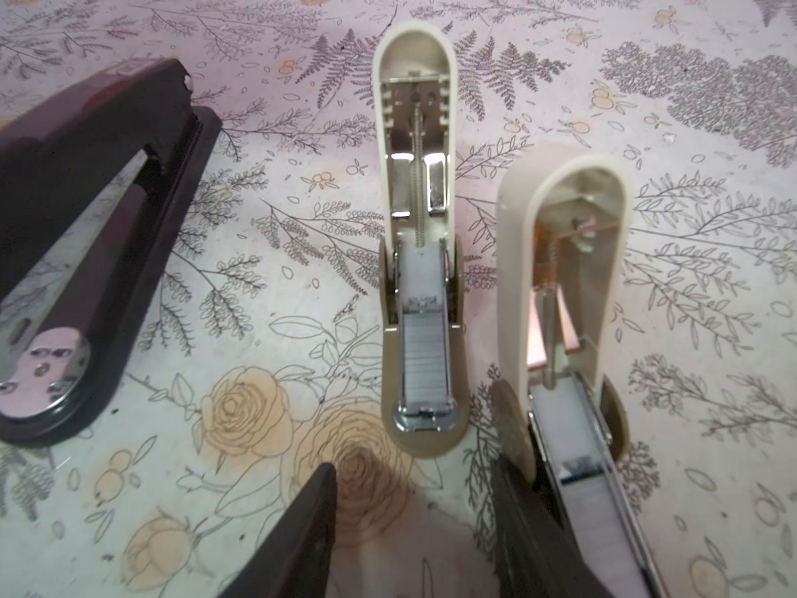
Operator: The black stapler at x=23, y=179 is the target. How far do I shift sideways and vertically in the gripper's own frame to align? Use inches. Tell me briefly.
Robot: The gripper should go 4.2 inches left and 2.8 inches up.
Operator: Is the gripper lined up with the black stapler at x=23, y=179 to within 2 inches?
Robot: nope
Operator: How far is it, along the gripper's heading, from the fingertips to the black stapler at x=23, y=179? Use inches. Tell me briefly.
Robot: The black stapler at x=23, y=179: 1.3 inches.
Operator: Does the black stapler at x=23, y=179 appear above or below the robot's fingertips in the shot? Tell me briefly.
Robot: In the shot, the black stapler at x=23, y=179 is above the robot's fingertips.
